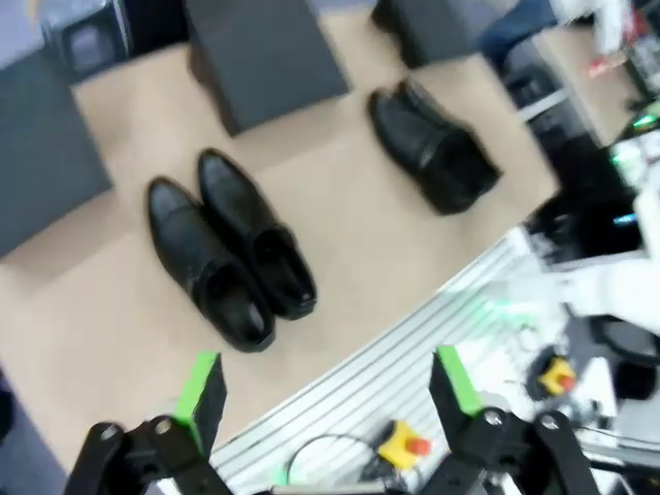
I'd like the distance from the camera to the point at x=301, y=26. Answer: 0.531 m.
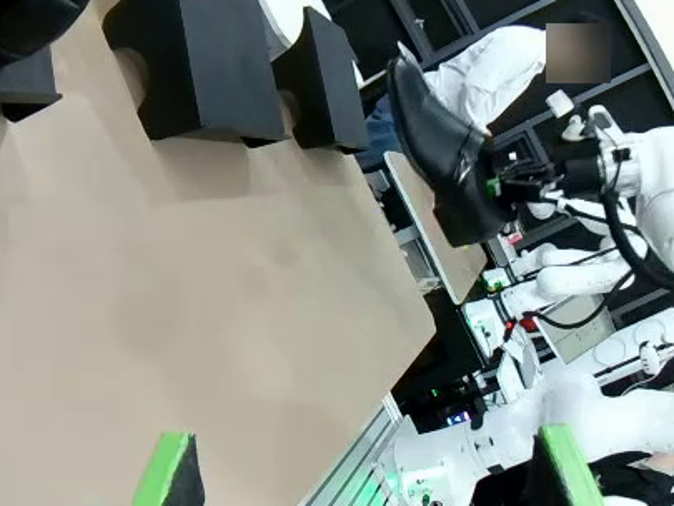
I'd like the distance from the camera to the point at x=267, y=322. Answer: 0.643 m.
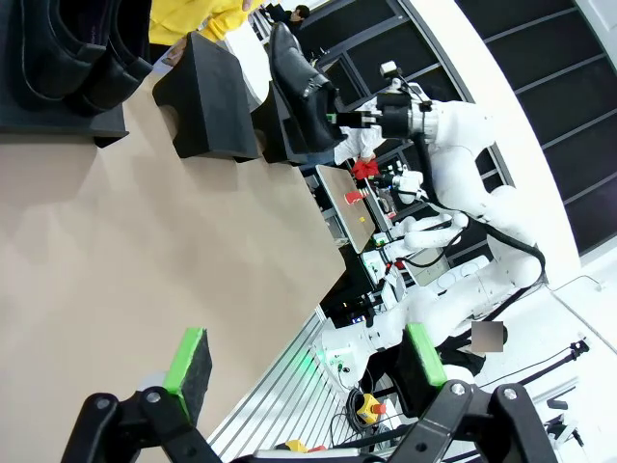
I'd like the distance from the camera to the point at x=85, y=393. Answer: 0.254 m.
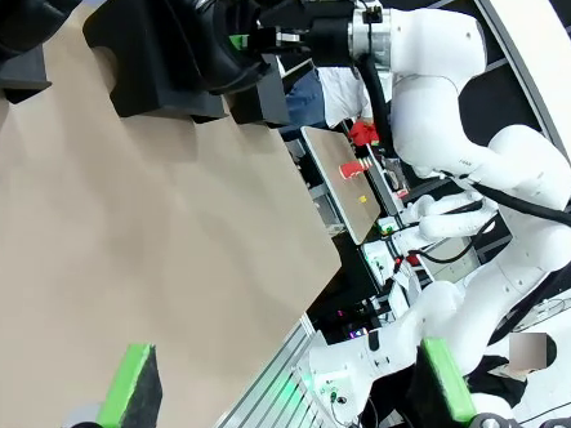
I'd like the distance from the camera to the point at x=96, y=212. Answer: 0.467 m.
